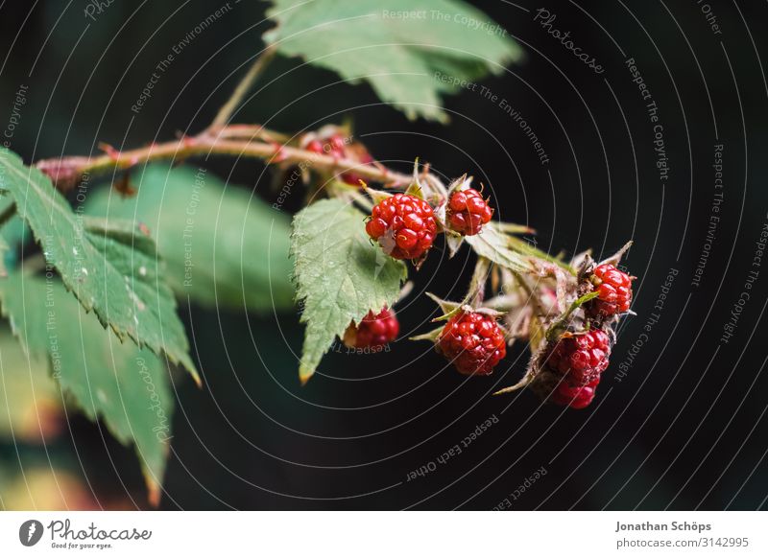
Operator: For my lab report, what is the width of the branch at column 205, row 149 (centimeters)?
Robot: 0.4cm
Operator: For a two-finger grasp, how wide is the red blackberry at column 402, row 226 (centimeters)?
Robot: 1.2cm
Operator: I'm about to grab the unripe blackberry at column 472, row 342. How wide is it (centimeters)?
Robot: 1.2cm
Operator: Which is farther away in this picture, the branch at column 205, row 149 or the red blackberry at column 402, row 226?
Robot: the branch
